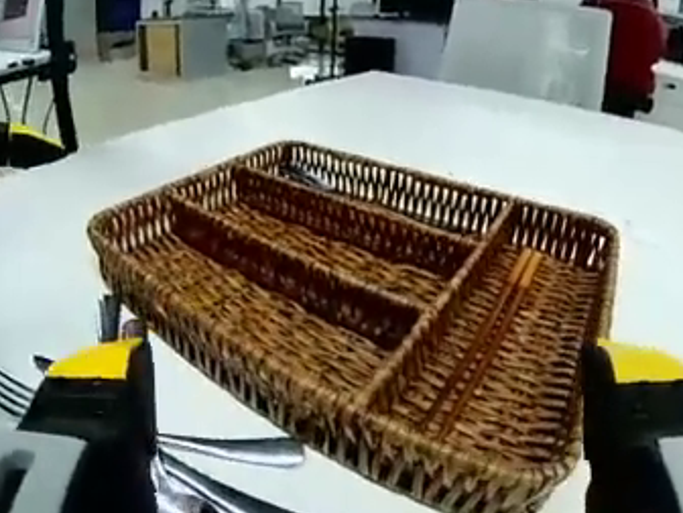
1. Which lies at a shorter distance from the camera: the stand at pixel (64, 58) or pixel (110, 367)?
pixel (110, 367)
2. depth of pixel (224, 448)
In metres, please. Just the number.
0.207
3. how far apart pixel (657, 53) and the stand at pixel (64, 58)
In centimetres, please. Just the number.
230.1
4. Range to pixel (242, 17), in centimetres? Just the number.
458.3
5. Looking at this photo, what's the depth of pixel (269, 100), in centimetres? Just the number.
80.8
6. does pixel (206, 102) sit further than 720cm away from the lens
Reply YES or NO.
NO.
